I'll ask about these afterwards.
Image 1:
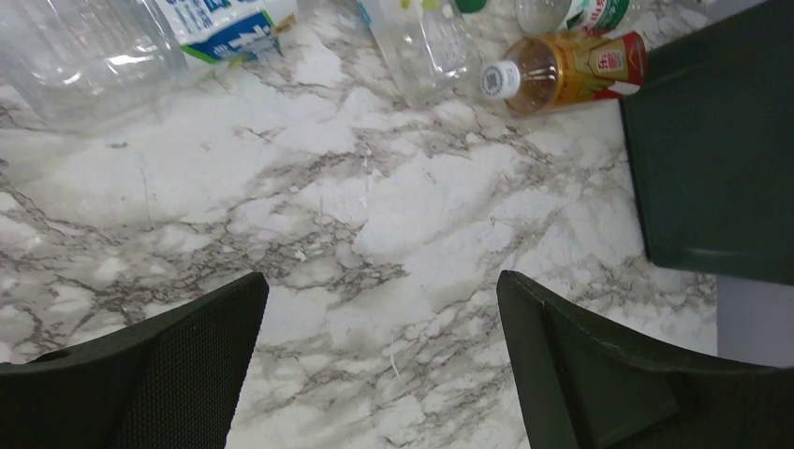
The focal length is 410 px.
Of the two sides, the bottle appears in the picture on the right.
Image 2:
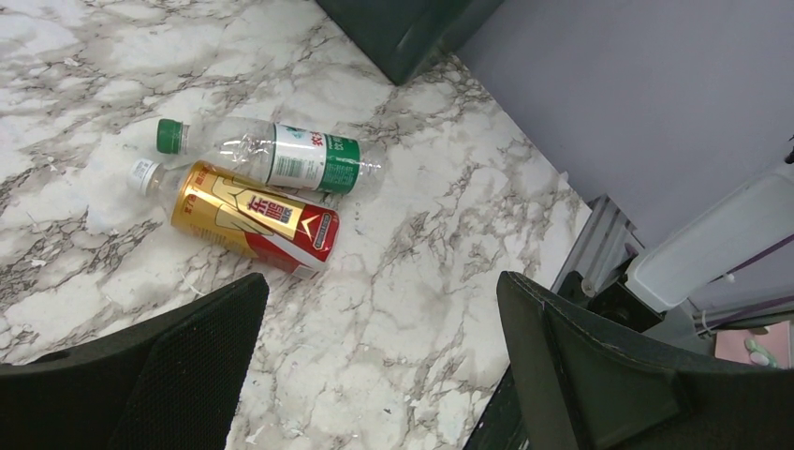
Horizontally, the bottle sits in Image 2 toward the left.
